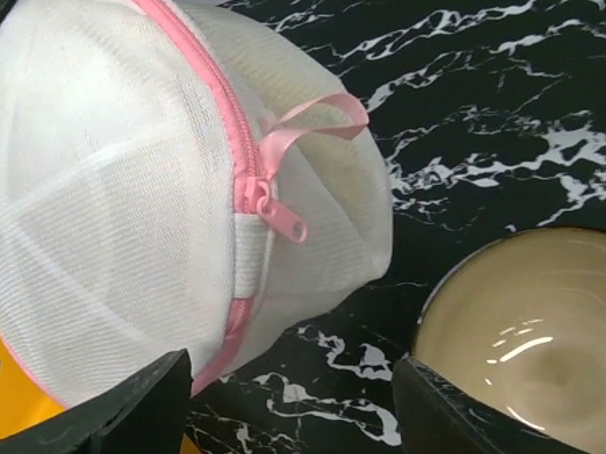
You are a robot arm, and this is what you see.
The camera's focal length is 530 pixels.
Operator: If the photo were flipped vertically, which side would the laundry bag near <169, 182> be on, left or right?
Robot: left
Operator: Moving sideways at a steady speed, the tan bowl near <568, 328> would exit the picture quickest by heading which way, right or left?
Robot: right
